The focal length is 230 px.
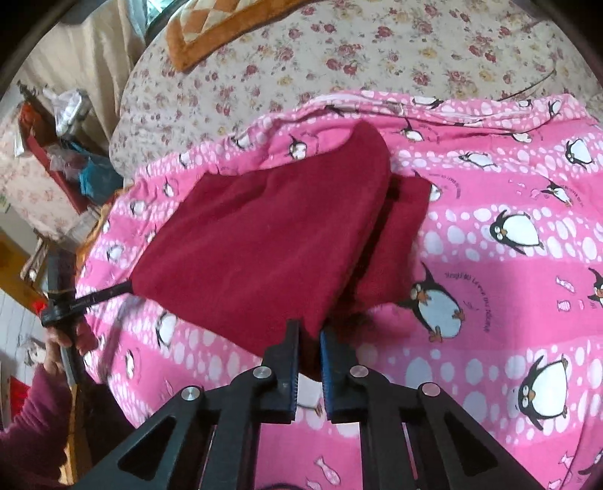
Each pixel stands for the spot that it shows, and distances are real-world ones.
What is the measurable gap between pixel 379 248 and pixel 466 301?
0.079 metres

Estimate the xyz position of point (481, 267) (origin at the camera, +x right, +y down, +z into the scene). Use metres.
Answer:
(0.138, 0.000, 0.141)

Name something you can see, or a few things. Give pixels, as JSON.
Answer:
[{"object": "floral sheet", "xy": [339, 45]}]

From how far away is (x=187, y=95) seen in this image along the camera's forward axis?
396 millimetres

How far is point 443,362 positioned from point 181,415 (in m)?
0.143

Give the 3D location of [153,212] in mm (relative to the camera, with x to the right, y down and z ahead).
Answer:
(-396, -145, 507)

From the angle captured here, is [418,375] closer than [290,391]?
No

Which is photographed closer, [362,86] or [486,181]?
[486,181]

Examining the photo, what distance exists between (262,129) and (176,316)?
1.046 feet

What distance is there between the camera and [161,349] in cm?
23.6

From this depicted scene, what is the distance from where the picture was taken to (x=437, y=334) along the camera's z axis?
0.431ft

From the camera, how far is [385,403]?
6.1 centimetres

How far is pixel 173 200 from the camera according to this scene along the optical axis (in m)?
0.509

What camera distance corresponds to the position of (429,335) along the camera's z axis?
13.3 centimetres

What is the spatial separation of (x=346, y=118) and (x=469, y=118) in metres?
0.190

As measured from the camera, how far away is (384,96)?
252 mm

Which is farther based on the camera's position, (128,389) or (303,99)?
(303,99)

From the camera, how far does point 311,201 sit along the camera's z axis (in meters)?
0.226
